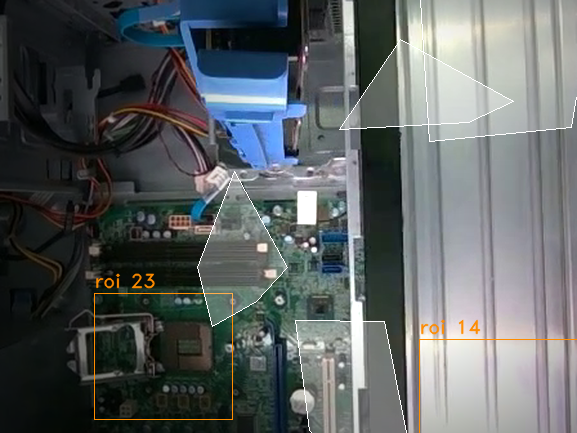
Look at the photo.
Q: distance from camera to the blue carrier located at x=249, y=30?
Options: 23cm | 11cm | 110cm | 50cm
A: 11cm
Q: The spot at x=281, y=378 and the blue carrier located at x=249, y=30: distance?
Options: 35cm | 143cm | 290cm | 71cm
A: 35cm
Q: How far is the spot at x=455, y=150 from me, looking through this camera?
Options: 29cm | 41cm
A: 41cm
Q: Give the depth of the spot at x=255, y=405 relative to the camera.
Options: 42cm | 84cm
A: 42cm
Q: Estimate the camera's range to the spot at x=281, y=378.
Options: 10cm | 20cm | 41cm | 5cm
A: 41cm
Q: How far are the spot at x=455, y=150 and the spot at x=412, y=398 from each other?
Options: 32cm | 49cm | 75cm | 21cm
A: 21cm
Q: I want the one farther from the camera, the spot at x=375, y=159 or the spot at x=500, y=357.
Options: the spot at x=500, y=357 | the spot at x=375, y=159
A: the spot at x=500, y=357
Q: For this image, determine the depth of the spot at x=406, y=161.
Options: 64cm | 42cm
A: 42cm
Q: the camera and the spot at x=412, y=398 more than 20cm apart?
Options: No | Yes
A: Yes
